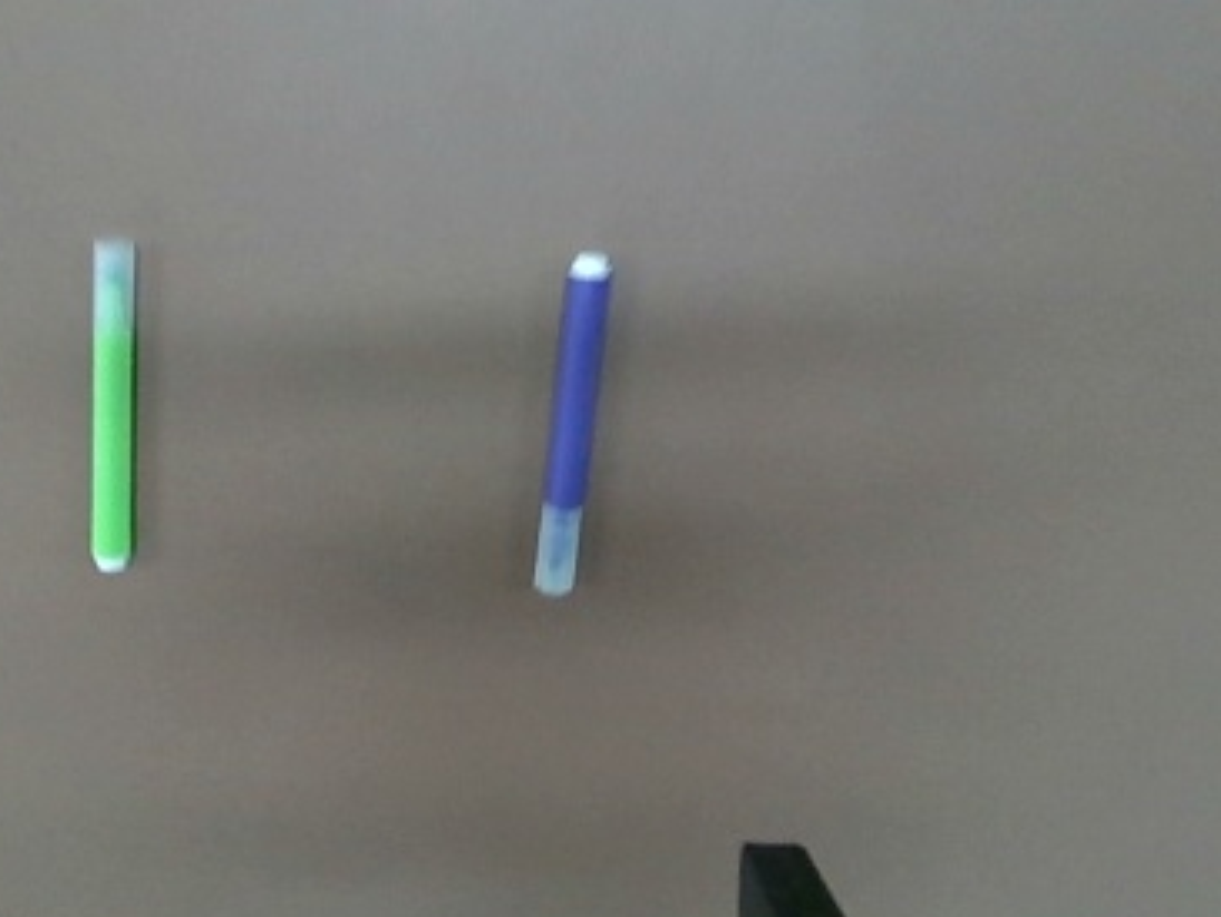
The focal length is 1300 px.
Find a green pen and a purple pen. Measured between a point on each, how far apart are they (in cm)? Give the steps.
Green pen: pixel (115, 256), depth: about 48.6 cm
Purple pen: pixel (583, 322), depth: about 47.4 cm
Gap across the image: about 17.6 cm
Depth gap = 48.6 - 47.4 = 1.2 cm
Straight-line distance = sqrt(gap across the image^2 + depth gap^2) = sqrt(17.6^2 + 1.2^2) = 17.6 cm
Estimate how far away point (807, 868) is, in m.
0.142
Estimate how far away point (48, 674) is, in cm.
54.5
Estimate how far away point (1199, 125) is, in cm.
44.2
